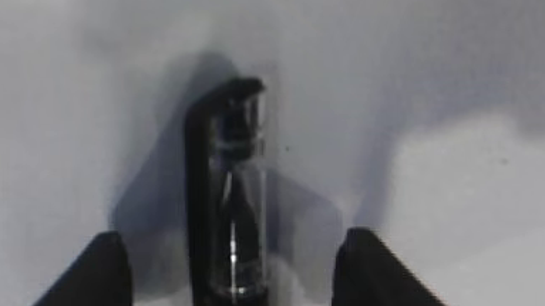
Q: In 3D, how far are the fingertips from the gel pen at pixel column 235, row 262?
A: ~0.7 centimetres
